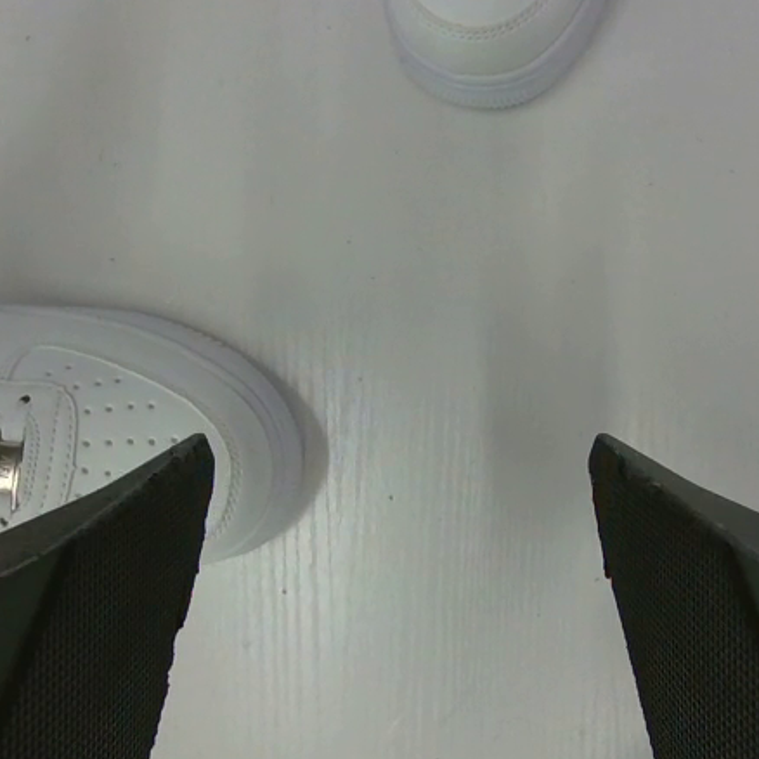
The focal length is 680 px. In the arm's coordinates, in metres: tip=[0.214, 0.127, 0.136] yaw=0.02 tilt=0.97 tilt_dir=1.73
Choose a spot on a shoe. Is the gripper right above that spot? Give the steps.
Shoe: pixel (491, 16)
Where the gripper would land: (464, 437)
Gap right in the picture ≈ 0.018 m
Gap up in the picture ≈ 0.145 m
Picture right, in the arm's axes = (cos(yaw), sin(yaw)) = (cos(0.02), sin(0.02)) = (1.000, 0.020)
Picture up, in the arm's axes = (-sin(yaw), cos(yaw)) = (-0.020, 1.000)
Move = gap right * picture right + gap up * picture up = 0.018 * (1.000, 0.020) + 0.145 * (-0.020, 1.000) = (0.015, 0.145) m
Goal = tip + move = (0.214, 0.127) + (0.015, 0.145) = (0.229, 0.272) m
Distance to move = sqrt(0.015^2 + 0.145^2) = 0.146 m
Lined up (within 0.02 m)? 0.146 >= 0.02, so no
